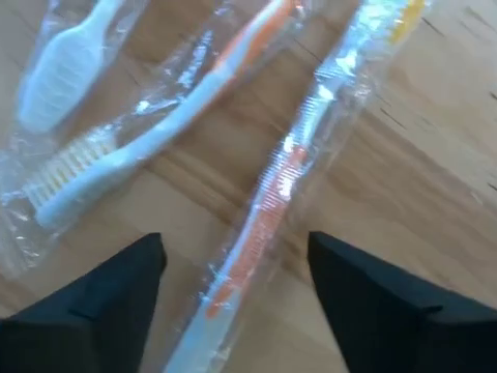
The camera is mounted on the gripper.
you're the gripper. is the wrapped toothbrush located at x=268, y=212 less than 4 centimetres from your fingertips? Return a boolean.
true
